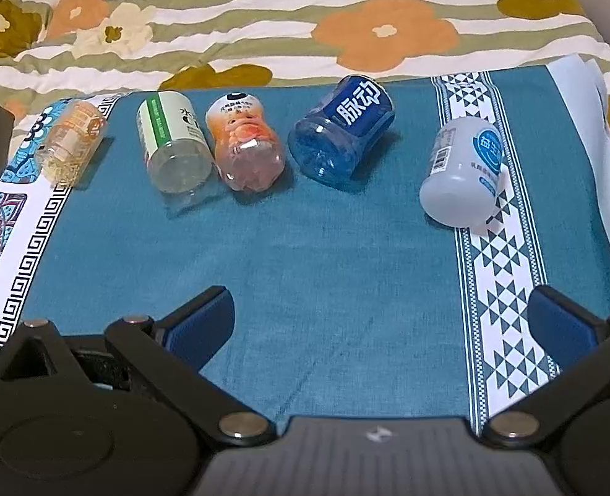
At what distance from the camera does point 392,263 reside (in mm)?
356

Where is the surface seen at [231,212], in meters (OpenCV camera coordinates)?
(-0.065, -0.030, 0.406)

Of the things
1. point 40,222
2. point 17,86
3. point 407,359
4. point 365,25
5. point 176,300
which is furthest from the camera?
point 17,86

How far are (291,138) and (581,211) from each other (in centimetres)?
26.2

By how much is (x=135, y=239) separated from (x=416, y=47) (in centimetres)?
65.1

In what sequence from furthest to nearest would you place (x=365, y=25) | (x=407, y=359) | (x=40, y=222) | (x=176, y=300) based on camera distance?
(x=365, y=25) > (x=40, y=222) > (x=176, y=300) > (x=407, y=359)

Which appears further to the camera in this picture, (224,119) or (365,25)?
(365,25)

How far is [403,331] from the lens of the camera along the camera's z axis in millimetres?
324

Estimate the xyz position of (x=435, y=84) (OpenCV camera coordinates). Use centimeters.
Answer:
(14.2, -18.0, 47.1)

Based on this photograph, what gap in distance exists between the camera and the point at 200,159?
0.40 meters

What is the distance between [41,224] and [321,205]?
0.981 feet

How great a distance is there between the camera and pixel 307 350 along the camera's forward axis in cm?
32.7

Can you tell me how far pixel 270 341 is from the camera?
1.101 ft

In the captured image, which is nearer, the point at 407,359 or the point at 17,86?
the point at 407,359

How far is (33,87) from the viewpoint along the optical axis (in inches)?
37.18

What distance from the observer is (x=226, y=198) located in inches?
16.38

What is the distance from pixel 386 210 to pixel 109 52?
0.90 m

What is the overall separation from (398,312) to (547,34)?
73.2cm

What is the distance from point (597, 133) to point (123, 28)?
110.5 cm

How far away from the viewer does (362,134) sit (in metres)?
0.38

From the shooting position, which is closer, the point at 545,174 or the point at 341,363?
the point at 341,363

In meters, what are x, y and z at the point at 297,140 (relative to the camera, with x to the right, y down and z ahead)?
(-0.007, -0.091, 0.384)

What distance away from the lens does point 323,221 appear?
1.268ft
